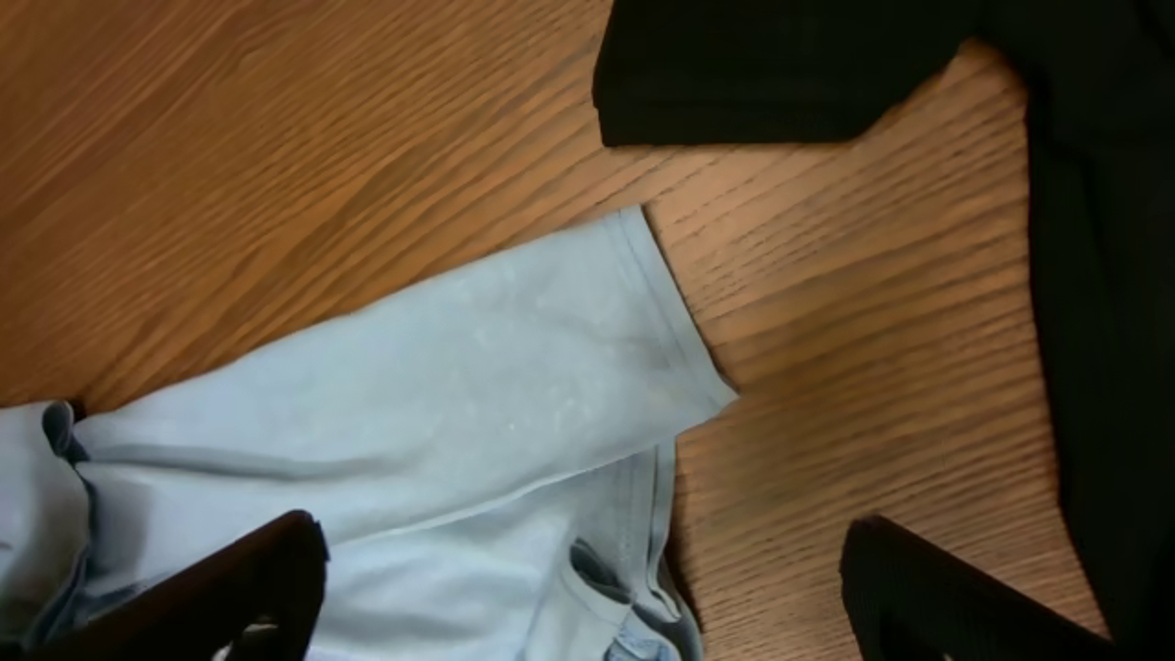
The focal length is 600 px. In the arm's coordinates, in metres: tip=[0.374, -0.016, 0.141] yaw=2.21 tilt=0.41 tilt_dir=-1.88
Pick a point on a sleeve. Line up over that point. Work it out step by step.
Sleeve: at (533, 384)
Going straight down, the gripper lands at: (674, 379)
Offset right in the picture ≈ -0.061 m
Offset up in the picture ≈ -0.006 m
Picture right, in the arm's axes = (cos(yaw), sin(yaw)) = (cos(2.21), sin(2.21)) = (-0.597, 0.803)
Picture up, in the arm's axes = (-sin(yaw), cos(yaw)) = (-0.803, -0.597)
Move = offset right × picture right + offset up × picture up = -0.061 × (-0.597, 0.803) + (-0.006) × (-0.803, -0.597) = (0.041, -0.045) m
Goal = tip + move = (0.374, -0.016) + (0.041, -0.045) = (0.415, -0.061) m
Length of the move = √(0.041² + (-0.045)²) = 0.061 m
Lined up before the move (within 0.02 m)? 0.061 ≥ 0.02, so no
